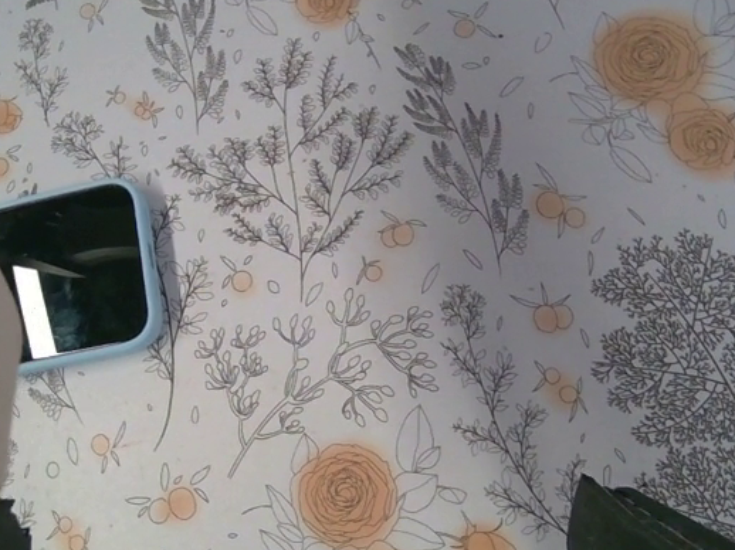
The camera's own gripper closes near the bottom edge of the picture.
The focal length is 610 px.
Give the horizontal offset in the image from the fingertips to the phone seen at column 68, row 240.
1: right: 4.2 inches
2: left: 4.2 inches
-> 2: left: 4.2 inches
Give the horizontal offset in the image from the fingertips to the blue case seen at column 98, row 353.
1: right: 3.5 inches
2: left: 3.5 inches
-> 2: left: 3.5 inches
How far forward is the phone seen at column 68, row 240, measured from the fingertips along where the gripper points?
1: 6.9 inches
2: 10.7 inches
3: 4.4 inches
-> 1: 6.9 inches
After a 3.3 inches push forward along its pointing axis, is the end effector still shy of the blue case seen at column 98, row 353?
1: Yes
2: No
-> 1: Yes
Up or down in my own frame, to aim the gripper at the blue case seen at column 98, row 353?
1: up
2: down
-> 2: down
